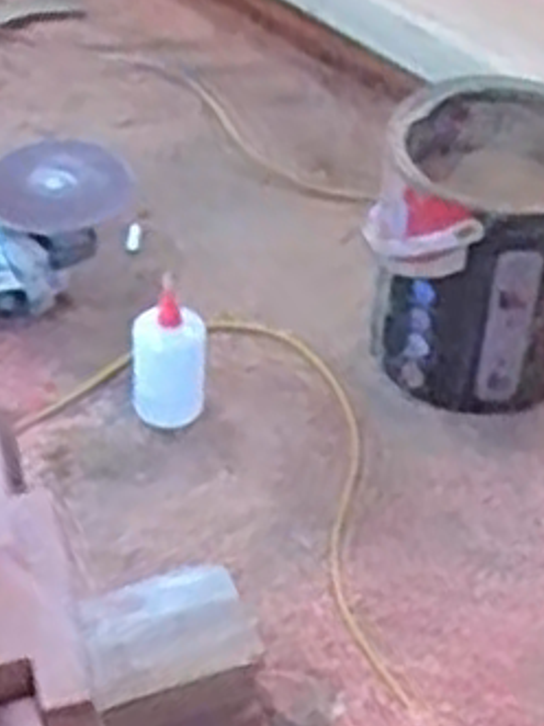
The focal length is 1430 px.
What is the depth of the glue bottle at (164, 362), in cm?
111.3
